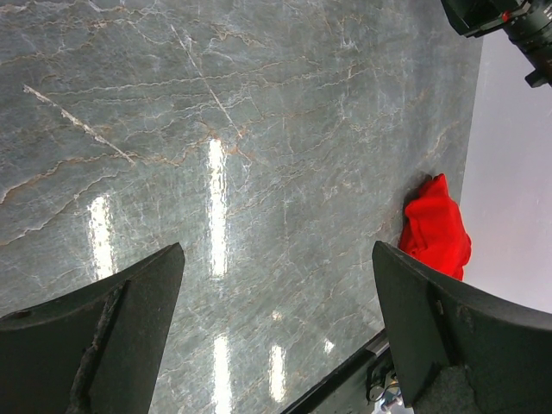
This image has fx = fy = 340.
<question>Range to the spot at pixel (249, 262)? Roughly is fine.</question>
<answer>roughly 30 centimeters</answer>
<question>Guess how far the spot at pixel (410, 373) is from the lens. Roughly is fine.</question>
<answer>roughly 11 centimeters</answer>
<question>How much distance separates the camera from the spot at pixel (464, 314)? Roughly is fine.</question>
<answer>roughly 7 centimeters</answer>
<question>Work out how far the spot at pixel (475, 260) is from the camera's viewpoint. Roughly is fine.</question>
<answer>roughly 76 centimeters</answer>
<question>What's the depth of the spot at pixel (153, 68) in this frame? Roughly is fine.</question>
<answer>roughly 21 centimeters</answer>
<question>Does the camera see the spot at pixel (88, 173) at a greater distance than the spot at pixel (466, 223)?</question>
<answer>no</answer>
